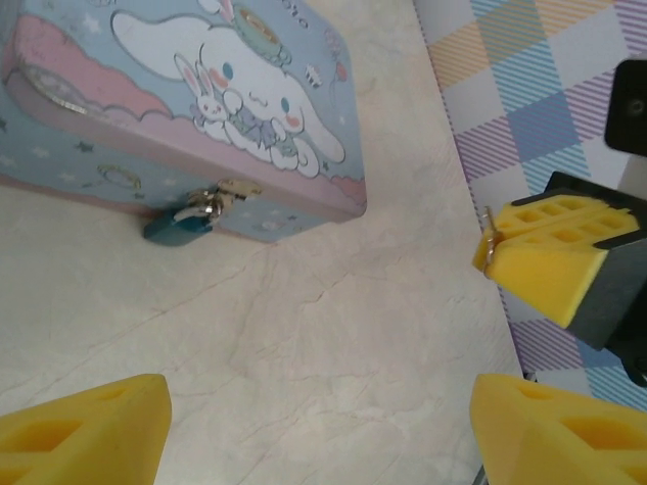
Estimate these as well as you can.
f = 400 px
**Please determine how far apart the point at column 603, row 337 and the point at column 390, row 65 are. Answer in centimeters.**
45 cm

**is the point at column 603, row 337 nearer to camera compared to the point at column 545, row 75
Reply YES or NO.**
YES

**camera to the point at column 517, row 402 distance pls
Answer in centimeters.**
7 cm

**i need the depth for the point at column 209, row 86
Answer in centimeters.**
16 cm

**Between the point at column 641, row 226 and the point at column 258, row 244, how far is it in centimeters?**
20 cm

